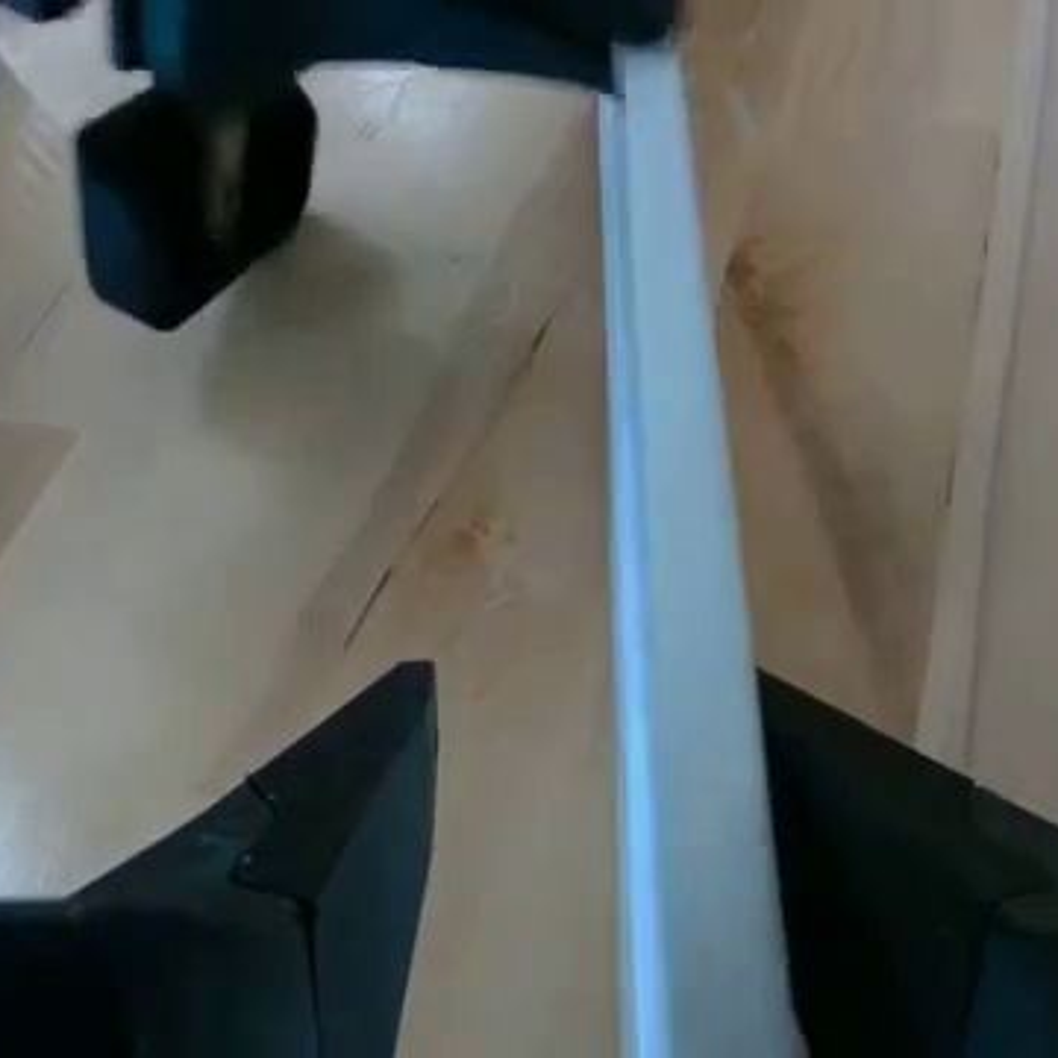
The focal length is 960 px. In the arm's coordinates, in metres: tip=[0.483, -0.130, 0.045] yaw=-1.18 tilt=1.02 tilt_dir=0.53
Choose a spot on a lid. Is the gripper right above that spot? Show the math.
Lid: at (677, 592)
Spot straight below the gripper: (624, 826)
Gap right in the image ~ 0.012 m
Gap up in the image ~ 0.001 m
Image right, in the arm's axes = (cos(yaw), sin(yaw)) = (cos(-1.18), sin(-1.18)) = (0.381, -0.925)
Image up, in the arm's axes = (-sin(yaw), cos(yaw)) = (0.925, 0.381)
Move = gap right * image right + gap up * image up = 0.012 * (0.381, -0.925) + 0.001 * (0.925, 0.381) = (0.005, -0.011) m
Target = tip + move = (0.483, -0.130) + (0.005, -0.011) = (0.488, -0.141) m
Length of the move = sqrt(0.005**2 + (-0.011)**2) = 0.012 m
Lined up (within 0.02 m)? 0.012 < 0.02, so yes
